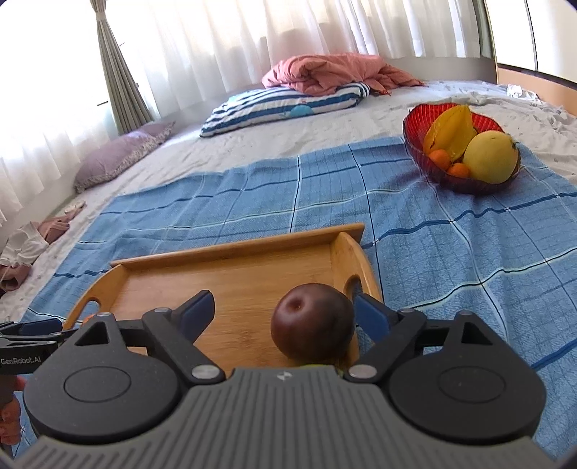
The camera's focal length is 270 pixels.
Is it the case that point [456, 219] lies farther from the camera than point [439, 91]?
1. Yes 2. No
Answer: 2
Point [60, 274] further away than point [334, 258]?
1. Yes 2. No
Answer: 1
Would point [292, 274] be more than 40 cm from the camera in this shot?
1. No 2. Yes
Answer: 1
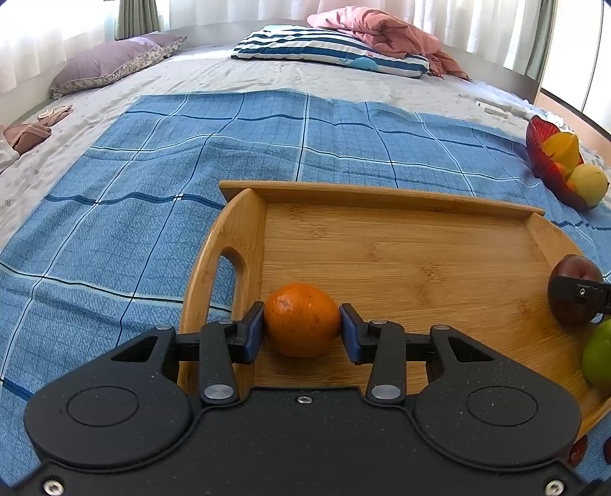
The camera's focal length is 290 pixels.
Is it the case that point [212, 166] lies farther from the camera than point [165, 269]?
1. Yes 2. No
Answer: 1
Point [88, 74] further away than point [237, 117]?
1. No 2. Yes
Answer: 2
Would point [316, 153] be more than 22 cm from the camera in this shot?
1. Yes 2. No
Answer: 1
